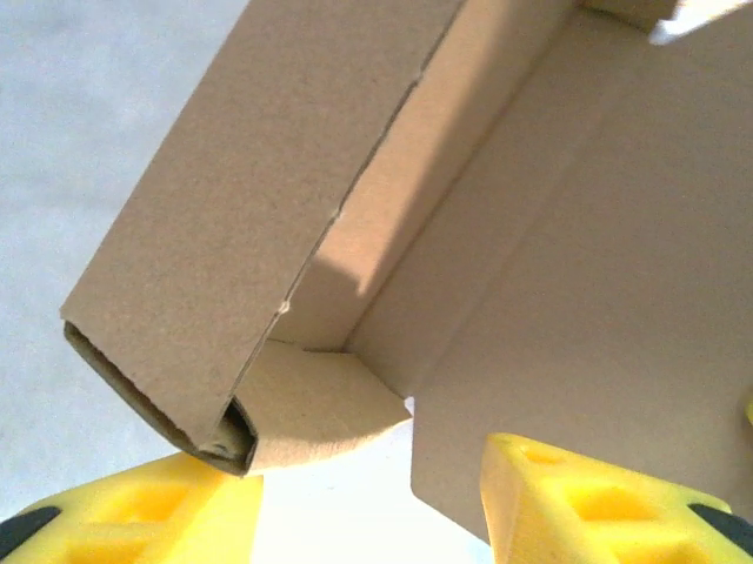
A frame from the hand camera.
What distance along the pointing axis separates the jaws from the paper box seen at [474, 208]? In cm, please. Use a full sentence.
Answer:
The gripper's remaining advance to be level with the paper box seen at [474, 208] is 13.7 centimetres.
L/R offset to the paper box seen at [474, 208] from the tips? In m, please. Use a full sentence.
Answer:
The lateral shift required before the jaws line up with the paper box seen at [474, 208] is 0.048 metres to the right.
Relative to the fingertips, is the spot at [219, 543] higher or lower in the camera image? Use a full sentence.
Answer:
In the camera image, the spot at [219, 543] appears lower than the fingertips.
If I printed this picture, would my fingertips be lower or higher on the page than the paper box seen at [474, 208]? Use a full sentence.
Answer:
In the picture, the fingertips appear lower than the paper box seen at [474, 208].
